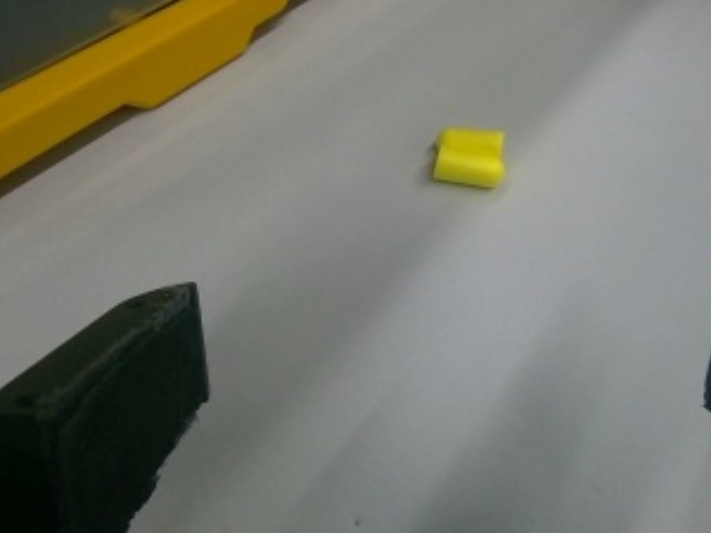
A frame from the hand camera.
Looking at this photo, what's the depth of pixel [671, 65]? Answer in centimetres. ~22.5 cm
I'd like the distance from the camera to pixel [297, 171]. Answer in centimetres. ~19.5 cm
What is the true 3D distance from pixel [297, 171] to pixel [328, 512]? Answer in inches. ~4.6 in
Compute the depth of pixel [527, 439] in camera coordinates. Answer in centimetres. ~13.8 cm
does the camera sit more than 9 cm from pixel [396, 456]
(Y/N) Y
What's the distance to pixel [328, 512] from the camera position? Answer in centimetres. ~13.1 cm
